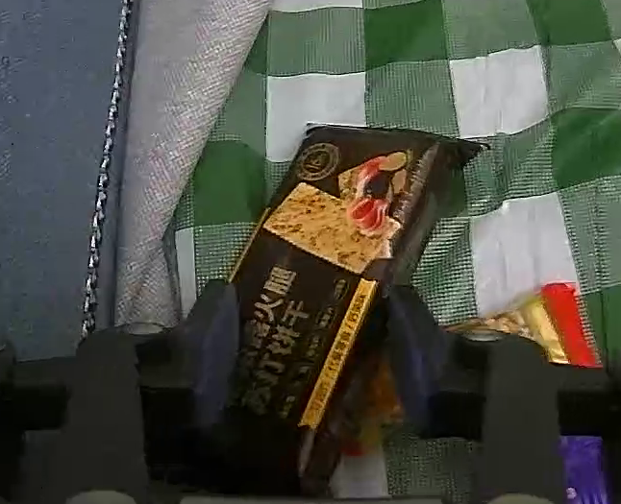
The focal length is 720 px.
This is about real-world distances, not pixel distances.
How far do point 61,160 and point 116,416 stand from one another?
0.334 ft

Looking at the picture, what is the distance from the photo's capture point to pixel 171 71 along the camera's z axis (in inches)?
8.12

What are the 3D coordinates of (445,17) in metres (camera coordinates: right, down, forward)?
(0.046, -0.078, 0.229)

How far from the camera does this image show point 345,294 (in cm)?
15.6

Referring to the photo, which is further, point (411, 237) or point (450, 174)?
point (450, 174)

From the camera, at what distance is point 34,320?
0.144m

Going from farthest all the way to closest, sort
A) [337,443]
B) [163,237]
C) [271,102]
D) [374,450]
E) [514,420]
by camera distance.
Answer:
[271,102] → [163,237] → [374,450] → [337,443] → [514,420]

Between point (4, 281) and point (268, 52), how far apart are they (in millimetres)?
130

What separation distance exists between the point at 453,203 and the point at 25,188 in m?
0.116

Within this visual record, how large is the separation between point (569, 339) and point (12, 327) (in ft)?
0.430

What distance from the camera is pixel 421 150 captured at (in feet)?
0.599

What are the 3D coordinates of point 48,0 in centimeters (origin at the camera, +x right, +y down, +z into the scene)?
(-6.8, -6.2, 16.6)

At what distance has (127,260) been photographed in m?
0.190

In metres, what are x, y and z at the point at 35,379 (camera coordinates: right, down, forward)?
(-0.036, 0.018, 0.089)

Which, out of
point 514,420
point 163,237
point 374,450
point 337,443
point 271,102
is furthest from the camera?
point 271,102

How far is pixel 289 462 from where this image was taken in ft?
0.465

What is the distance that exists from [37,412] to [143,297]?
0.329ft

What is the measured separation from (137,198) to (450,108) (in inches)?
3.85

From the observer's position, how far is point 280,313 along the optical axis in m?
0.157

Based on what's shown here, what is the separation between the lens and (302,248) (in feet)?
0.551

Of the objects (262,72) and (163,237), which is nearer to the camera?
(163,237)

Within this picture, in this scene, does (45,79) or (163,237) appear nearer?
(45,79)

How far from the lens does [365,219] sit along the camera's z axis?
6.64 inches
